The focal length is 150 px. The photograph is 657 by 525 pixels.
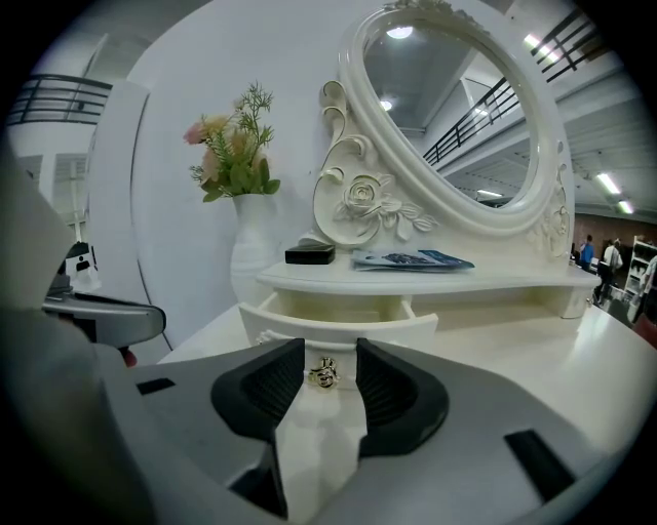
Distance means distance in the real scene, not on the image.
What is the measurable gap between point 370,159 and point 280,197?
7.48 inches

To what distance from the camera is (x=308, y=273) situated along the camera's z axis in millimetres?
175

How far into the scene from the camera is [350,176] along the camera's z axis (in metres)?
0.23

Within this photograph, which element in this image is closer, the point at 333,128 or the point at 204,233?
the point at 333,128

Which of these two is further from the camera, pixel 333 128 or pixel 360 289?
pixel 333 128

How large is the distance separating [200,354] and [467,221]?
43.7 cm

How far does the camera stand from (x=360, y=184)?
220 mm

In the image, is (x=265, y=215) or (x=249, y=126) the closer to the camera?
(x=249, y=126)

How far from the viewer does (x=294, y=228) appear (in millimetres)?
315

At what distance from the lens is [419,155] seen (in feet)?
0.63

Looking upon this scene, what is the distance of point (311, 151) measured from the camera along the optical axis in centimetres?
26.9

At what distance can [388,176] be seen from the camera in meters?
0.22

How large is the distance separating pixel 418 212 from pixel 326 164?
0.17m

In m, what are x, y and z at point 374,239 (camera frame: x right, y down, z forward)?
(0.074, -0.038, 0.251)

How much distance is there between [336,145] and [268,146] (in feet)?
0.55

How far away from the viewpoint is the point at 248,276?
0.792ft

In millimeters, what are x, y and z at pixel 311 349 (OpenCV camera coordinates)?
(-14, 67, 110)

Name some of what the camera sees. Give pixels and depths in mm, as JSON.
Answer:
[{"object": "drawer", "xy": [338, 326], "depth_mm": 105}]
